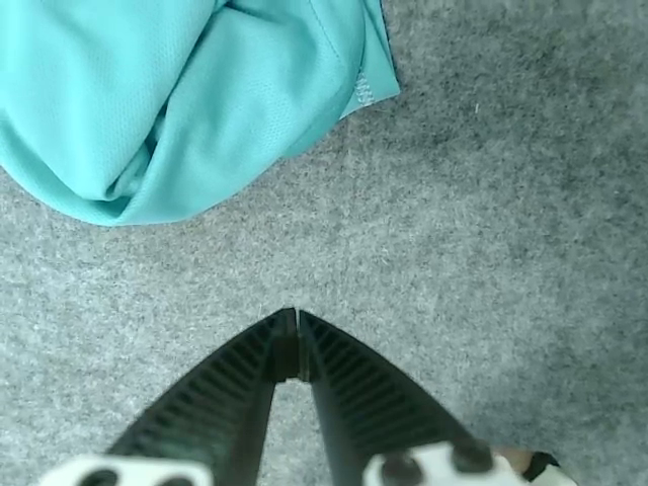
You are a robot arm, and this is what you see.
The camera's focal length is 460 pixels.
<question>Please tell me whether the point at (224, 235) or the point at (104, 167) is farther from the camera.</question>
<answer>point at (224, 235)</answer>
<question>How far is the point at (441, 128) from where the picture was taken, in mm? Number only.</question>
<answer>202</answer>
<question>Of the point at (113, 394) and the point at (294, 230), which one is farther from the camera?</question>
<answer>point at (113, 394)</answer>
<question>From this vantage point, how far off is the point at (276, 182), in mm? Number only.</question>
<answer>214</answer>
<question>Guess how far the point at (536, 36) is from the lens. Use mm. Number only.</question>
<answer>189</answer>
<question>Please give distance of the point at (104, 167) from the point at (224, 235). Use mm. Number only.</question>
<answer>72</answer>
